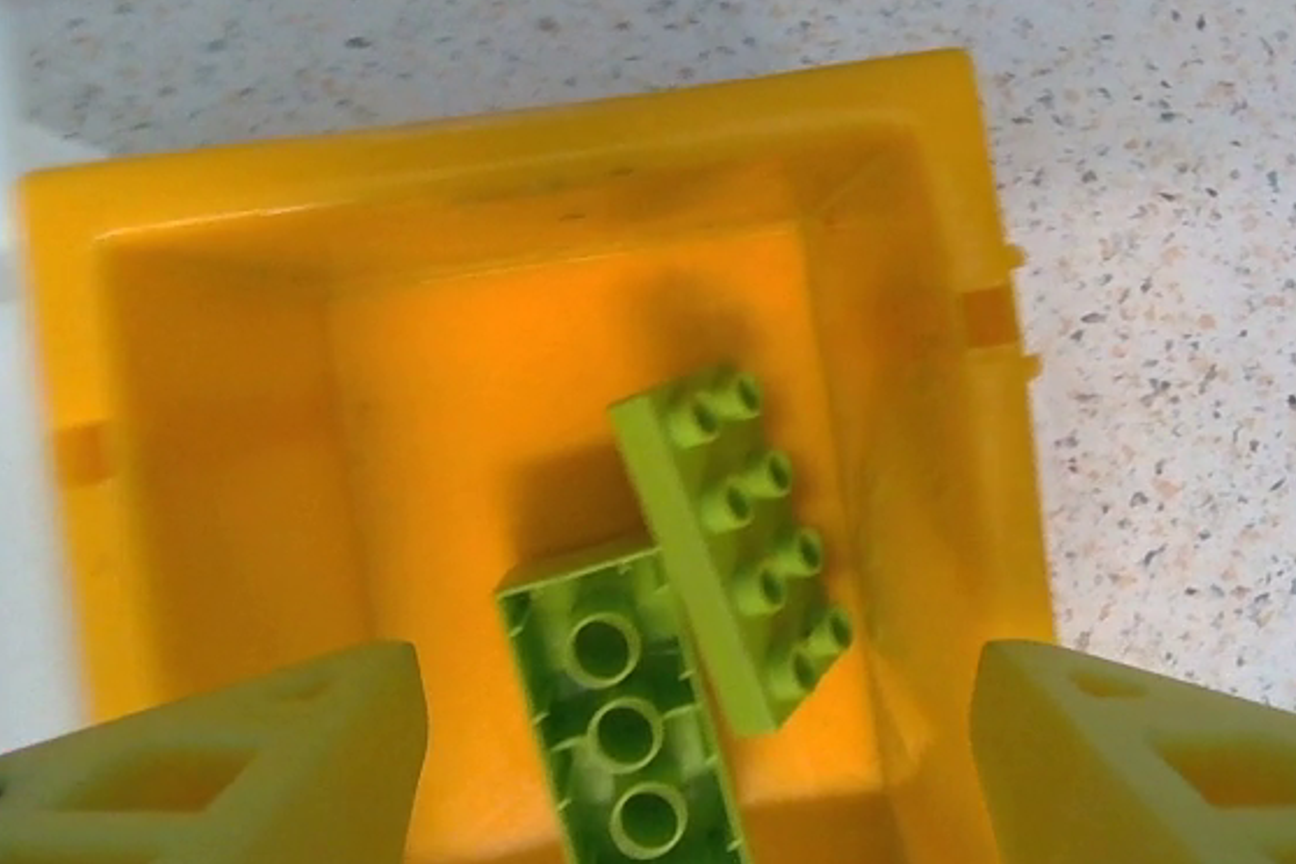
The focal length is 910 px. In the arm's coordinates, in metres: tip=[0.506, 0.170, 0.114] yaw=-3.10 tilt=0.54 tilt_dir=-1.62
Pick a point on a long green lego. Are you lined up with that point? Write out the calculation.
Long green lego: pixel (714, 488)
Spot straight below the gripper: (676, 575)
Error right in the picture ≈ 0.007 m
Error up in the picture ≈ 0.015 m
Picture right, in the arm's axes = (cos(yaw), sin(yaw)) = (cos(-3.10), sin(-3.10)) = (-0.999, -0.042)
Picture up, in the arm's axes = (-sin(yaw), cos(yaw)) = (0.042, -0.999)
Move = error right * picture right + error up * picture up = 0.007 * (-0.999, -0.042) + 0.015 * (0.042, -0.999) = (-0.006, -0.015) m
Target = tip + move = (0.506, 0.170) + (-0.006, -0.015) = (0.500, 0.155) m
Distance to move = sqrt((-0.006)^2 + (-0.015)^2) = 0.016 m
Lined up (within 0.02 m)? 0.016 < 0.02, so yes
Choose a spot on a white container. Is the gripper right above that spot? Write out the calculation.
White container: pixel (8, 642)
Spot straight below the gripper: (676, 575)
Error right in the picture ≈ -0.134 m
Error up in the picture ≈ -0.016 m
Picture right, in the arm's axes = (cos(yaw), sin(yaw)) = (cos(-3.10), sin(-3.10)) = (-0.999, -0.042)
Picture up, in the arm's axes = (-sin(yaw), cos(yaw)) = (0.042, -0.999)
Move = error right * picture right + error up * picture up = -0.134 * (-0.999, -0.042) + (-0.016) * (0.042, -0.999) = (0.133, 0.022) m
Target = tip + move = (0.506, 0.170) + (0.133, 0.022) = (0.639, 0.192) m
Distance to move = sqrt(0.133^2 + 0.022^2) = 0.135 m
Lined up (within 0.02 m)? 0.135 >= 0.02, so no
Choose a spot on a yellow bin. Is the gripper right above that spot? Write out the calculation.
Yellow bin: pixel (337, 356)
Spot straight below the gripper: (676, 575)
Error right in the picture ≈ -0.066 m
Error up in the picture ≈ 0.040 m
Picture right, in the arm's axes = (cos(yaw), sin(yaw)) = (cos(-3.10), sin(-3.10)) = (-0.999, -0.042)
Picture up, in the arm's axes = (-sin(yaw), cos(yaw)) = (0.042, -0.999)
Move = error right * picture right + error up * picture up = -0.066 * (-0.999, -0.042) + 0.040 * (0.042, -0.999) = (0.068, -0.037) m
Target = tip + move = (0.506, 0.170) + (0.068, -0.037) = (0.574, 0.133) m
Distance to move = sqrt(0.068^2 + (-0.037)^2) = 0.077 m
Lined up (within 0.02 m)? 0.077 >= 0.02, so no
